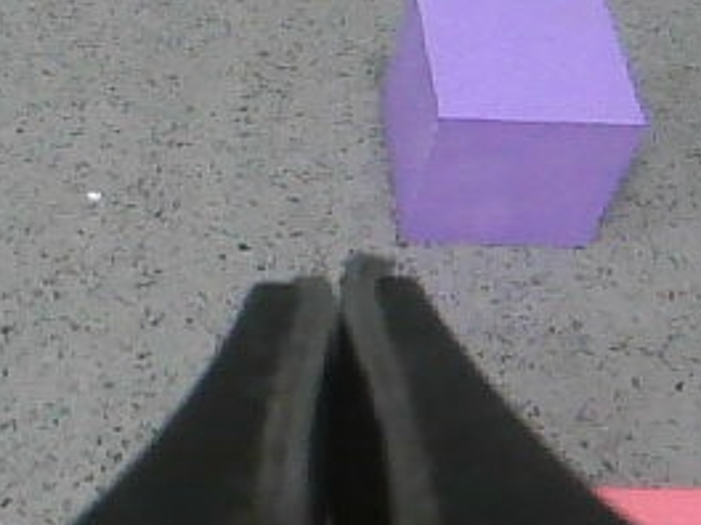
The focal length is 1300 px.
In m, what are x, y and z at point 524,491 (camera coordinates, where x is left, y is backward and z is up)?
(-0.011, -0.083, -0.014)

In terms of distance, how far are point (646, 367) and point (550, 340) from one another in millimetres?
29

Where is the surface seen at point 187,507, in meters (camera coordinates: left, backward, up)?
(0.010, -0.080, -0.014)

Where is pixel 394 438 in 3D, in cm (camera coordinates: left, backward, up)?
(-0.3, -9.1, -1.2)

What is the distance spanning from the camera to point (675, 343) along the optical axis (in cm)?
40.0

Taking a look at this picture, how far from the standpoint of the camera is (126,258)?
0.388 meters

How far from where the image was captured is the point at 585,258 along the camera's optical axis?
41.4 centimetres

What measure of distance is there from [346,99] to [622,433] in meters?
0.141

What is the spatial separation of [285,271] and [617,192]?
0.117m

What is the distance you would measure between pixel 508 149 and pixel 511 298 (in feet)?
0.167

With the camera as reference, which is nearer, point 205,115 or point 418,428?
point 418,428

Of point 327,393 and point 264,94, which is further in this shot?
point 264,94

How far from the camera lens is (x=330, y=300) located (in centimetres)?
11.7

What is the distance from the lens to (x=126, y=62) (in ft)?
1.421

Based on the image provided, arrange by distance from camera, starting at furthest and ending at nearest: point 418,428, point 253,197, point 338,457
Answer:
1. point 253,197
2. point 338,457
3. point 418,428

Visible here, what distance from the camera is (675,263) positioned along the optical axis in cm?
41.8

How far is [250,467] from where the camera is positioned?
8.5cm

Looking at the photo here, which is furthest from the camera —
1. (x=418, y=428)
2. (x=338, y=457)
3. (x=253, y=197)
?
(x=253, y=197)

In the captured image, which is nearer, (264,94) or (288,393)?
(288,393)

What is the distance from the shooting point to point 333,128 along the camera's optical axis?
0.430 meters

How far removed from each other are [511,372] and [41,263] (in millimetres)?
140

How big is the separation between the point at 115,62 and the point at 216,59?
3.4 cm

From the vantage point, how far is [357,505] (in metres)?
0.102
